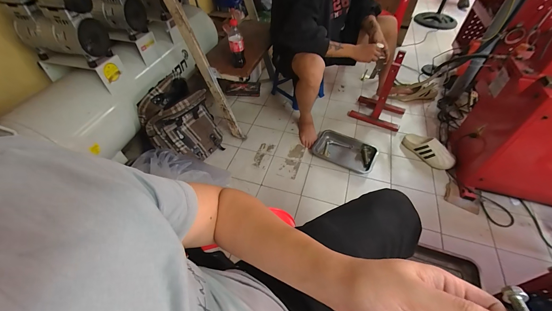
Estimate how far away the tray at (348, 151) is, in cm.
132.1
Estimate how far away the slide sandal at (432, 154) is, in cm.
127.0
